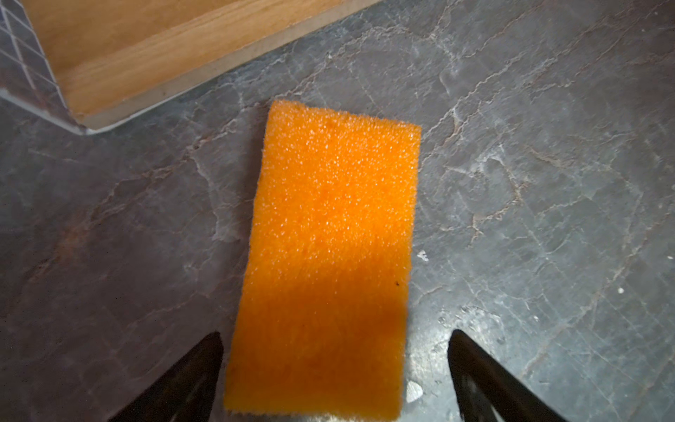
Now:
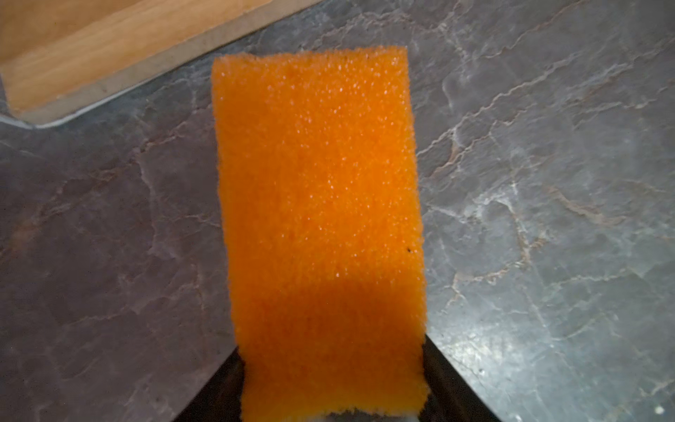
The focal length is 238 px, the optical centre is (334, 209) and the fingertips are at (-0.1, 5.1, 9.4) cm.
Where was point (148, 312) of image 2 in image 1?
[218, 294]
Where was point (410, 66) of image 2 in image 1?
[414, 66]
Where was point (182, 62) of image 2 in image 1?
[234, 67]
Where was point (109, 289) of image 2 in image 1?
[176, 279]
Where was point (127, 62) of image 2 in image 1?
[190, 67]
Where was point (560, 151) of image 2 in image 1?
[525, 118]
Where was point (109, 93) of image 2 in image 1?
[166, 96]
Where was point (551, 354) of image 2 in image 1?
[548, 264]
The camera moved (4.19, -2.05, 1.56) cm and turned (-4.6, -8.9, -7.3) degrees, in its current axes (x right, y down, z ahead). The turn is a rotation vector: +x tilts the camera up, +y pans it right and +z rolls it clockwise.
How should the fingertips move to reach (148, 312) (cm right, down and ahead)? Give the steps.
In image 1: (218, 294)
Lens distortion: small
Corrected for the turn = (218, 294) rotated by (4.6, 8.9, 7.3) degrees = (255, 257)
Shift in x = 255 - 148 = 107 px
Pixels from centre = 255 - 334 = -79 px
Depth = (focal length * move right - pixels from centre * move ahead) / shift = (238 * 4.19 - (-79) * 1.56) / 107 = (997.22 - (-123.24)) / 107 = 1120.46 / 107 = 10.5 cm
Right of the camera ~ -8.3 cm
Down from the camera ~ 4.3 cm
Offset = (right, down, depth) - fingertips = (-8.3, 4.3, 10.5) - (-0.1, 5.1, 9.4) = (-8.2, -0.8, 1.1) cm
Between the fingers? no
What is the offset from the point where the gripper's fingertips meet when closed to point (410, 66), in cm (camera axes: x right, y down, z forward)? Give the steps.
In image 1: (414, 66)
Lens distortion: small
Corrected for the turn = (414, 66) rotated by (4.6, 8.9, 7.3) degrees = (486, 42)
Shift in x = 486 - 410 = 76 px
Pixels from centre = 486 - 334 = 152 px
Depth = (focal length * move right - pixels from centre * move ahead) / shift = (238 * 4.19 - 152 * 1.56) / 76 = (997.22 - 237.12) / 76 = 760.1 / 76 = 10.0 cm
Right of the camera ~ 3.2 cm
Down from the camera ~ -5.6 cm
Offset = (right, down, depth) - fingertips = (3.2, -5.6, 10.0) - (-0.1, 5.1, 9.4) = (3.3, -10.7, 0.6) cm
Between the fingers? no
